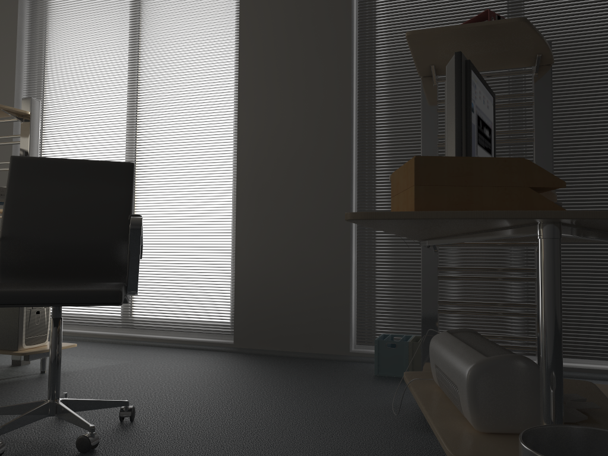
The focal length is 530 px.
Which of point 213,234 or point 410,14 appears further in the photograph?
point 213,234

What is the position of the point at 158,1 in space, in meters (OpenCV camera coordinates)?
(-1.10, -1.72, 3.99)

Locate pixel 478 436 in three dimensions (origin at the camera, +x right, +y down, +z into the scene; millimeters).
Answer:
(356, 426, 1075)

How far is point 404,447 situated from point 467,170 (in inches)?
44.6

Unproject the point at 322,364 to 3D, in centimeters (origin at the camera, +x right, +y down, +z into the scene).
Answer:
(11, 82, 314)

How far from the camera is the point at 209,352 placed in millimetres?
3505

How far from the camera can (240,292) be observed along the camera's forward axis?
11.6ft

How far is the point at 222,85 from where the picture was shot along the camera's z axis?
388cm

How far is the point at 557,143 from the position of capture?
3033 mm

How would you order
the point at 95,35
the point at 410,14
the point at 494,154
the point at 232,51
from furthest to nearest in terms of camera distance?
the point at 95,35, the point at 232,51, the point at 410,14, the point at 494,154

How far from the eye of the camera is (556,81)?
10.0ft

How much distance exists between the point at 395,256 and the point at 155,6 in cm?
261

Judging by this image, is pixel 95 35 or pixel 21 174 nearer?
pixel 21 174

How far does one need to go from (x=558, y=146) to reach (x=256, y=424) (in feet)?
7.51

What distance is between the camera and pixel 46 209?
6.91 feet

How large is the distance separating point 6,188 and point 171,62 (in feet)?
6.85

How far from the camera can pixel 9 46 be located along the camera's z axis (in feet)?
14.2

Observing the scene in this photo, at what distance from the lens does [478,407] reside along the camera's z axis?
109cm

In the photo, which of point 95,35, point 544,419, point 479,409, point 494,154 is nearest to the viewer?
point 544,419

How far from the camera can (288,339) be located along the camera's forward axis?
3.42 m

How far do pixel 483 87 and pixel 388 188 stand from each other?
57.0 inches

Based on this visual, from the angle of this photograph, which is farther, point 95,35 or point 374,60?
point 95,35

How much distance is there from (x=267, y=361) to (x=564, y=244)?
6.12 ft
